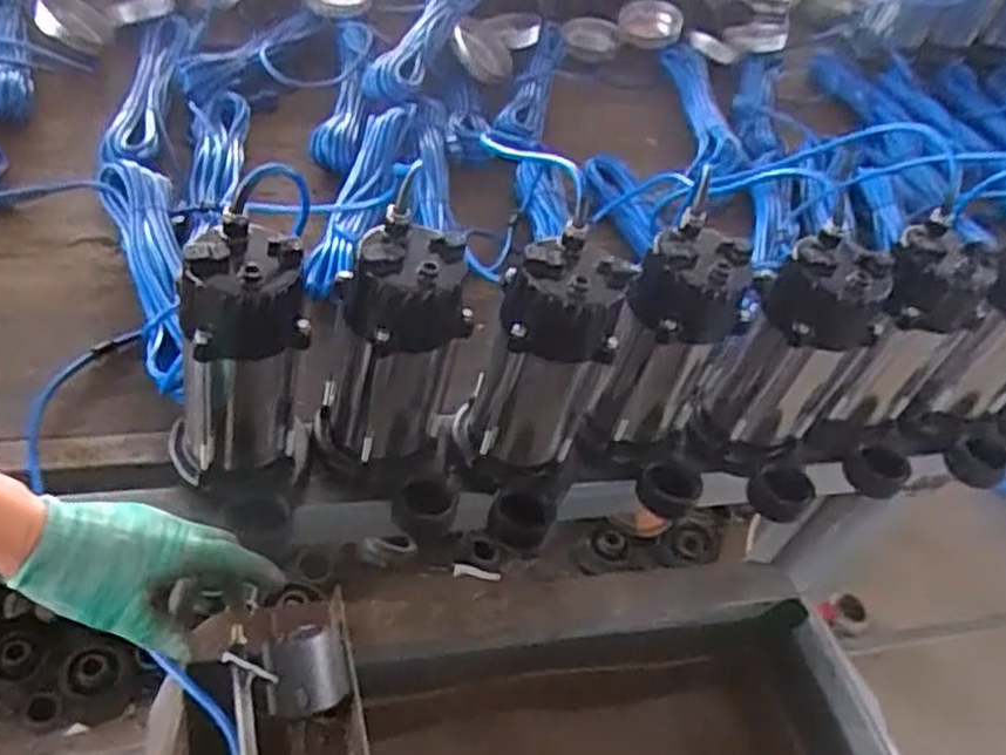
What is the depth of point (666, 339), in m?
0.73
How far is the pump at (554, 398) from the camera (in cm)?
72.3
